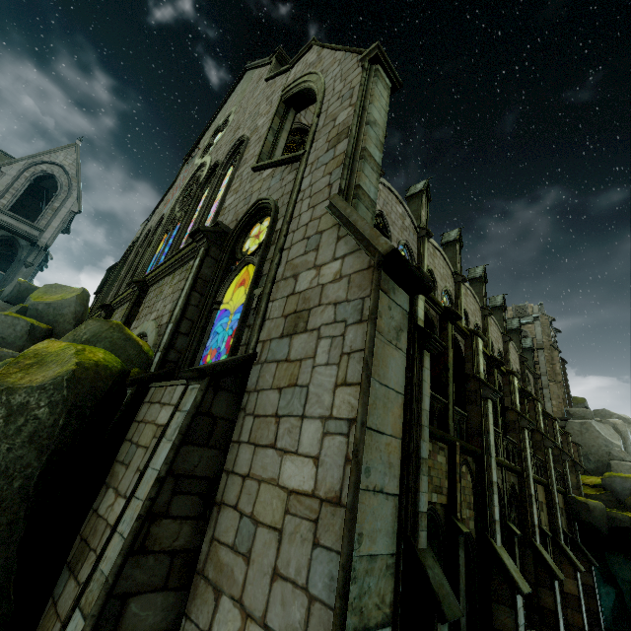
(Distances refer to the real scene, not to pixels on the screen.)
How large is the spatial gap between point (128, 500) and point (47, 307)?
20.1 meters

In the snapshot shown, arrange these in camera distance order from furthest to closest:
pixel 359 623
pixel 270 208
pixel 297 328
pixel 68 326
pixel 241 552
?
pixel 68 326 → pixel 270 208 → pixel 297 328 → pixel 241 552 → pixel 359 623

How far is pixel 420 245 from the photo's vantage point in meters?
20.4

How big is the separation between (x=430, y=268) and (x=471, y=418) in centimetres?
1091

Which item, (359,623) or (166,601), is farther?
(166,601)

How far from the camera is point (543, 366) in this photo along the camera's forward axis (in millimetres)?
41219

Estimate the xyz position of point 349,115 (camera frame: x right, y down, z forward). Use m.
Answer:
(0.79, -4.63, 7.32)

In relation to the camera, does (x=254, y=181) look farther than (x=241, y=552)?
Yes

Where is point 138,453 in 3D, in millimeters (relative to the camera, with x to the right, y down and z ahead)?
(-3276, 2546, 5840)

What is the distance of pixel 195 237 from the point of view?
914 cm

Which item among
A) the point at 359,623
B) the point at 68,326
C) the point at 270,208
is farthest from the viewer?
the point at 68,326

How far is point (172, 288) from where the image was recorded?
35.2 feet

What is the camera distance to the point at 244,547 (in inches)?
153

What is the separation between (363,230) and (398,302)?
118 centimetres

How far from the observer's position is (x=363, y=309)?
14.0ft

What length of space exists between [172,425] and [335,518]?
2.87m

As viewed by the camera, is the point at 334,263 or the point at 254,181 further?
the point at 254,181

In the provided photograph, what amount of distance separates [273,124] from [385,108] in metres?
6.08

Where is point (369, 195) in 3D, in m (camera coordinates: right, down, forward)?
(1.04, -2.31, 6.09)

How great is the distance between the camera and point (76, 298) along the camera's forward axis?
64.7 ft

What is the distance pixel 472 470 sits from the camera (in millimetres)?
12594

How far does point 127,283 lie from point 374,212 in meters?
11.2

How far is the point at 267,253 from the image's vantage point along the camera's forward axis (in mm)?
7340
